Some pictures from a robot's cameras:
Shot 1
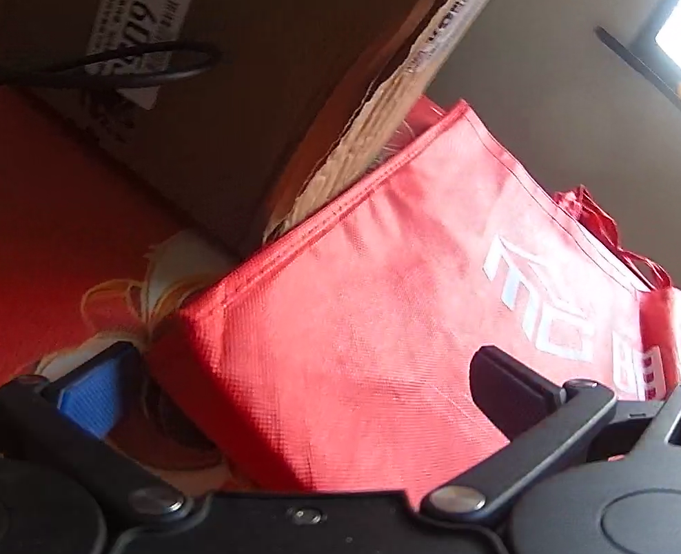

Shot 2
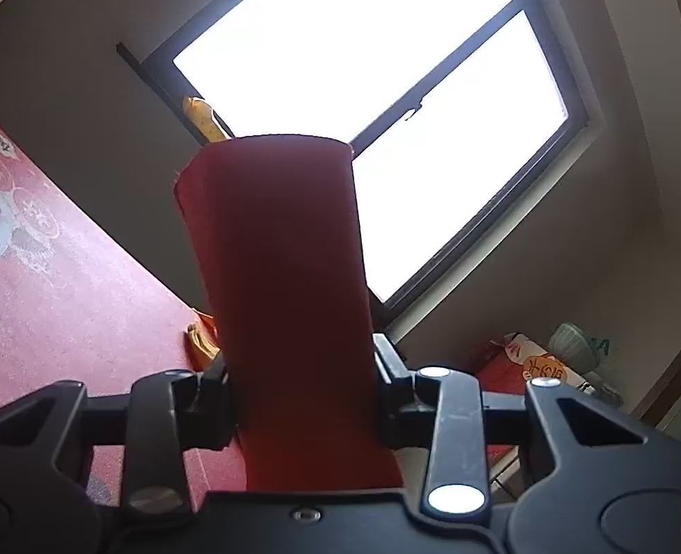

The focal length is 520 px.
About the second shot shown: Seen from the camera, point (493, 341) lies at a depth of 224.0cm.
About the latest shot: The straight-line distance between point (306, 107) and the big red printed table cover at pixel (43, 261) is 136.4cm.
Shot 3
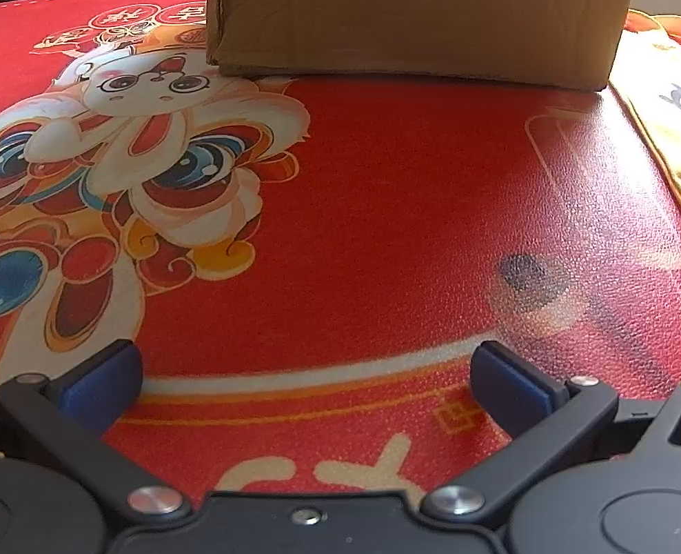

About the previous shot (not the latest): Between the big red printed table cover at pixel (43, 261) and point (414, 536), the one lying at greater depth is the big red printed table cover at pixel (43, 261).
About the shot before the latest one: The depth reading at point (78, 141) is 126.1cm.
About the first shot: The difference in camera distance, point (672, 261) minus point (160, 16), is 99.4cm.
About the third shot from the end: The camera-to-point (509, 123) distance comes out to 117.3cm.
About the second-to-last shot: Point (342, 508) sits 6.4cm from the camera.
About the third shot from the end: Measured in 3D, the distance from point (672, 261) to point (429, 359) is 125.9cm.
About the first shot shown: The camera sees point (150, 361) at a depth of 14.6cm.
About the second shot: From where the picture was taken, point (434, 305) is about 214.1cm away.
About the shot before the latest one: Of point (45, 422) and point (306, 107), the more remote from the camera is point (306, 107).
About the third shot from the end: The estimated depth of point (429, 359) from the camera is 21.6cm.
